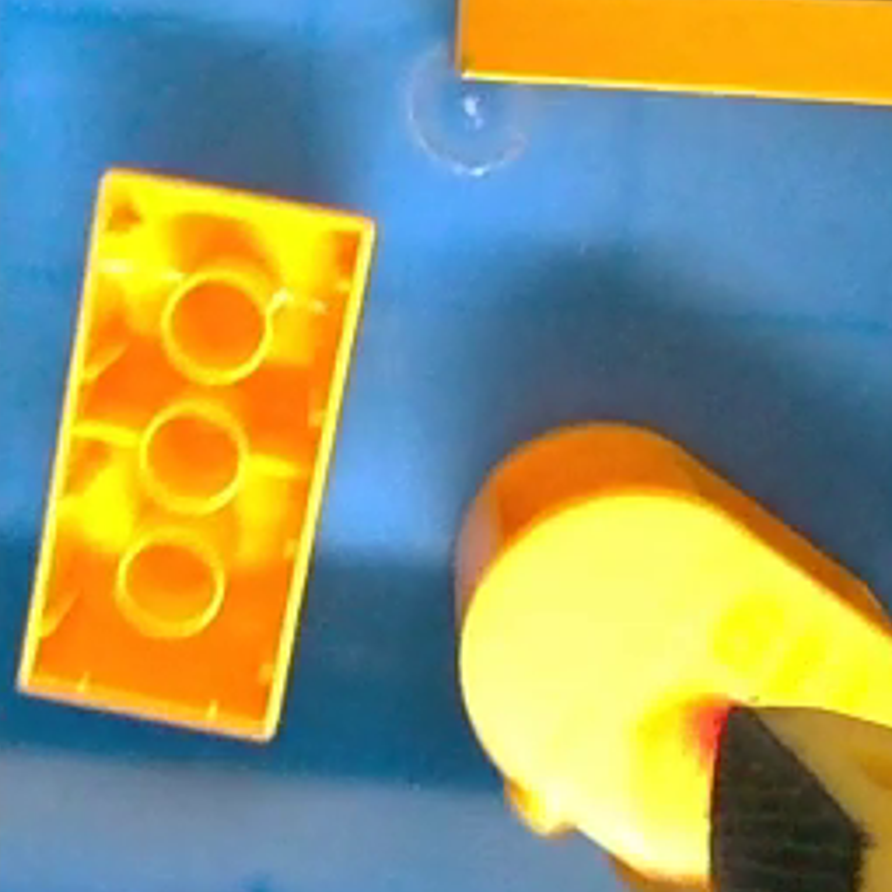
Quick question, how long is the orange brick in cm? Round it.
About 6cm.
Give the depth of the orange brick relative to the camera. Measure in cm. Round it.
Somewhere near 16cm.
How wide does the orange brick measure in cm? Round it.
The orange brick: about 3cm.
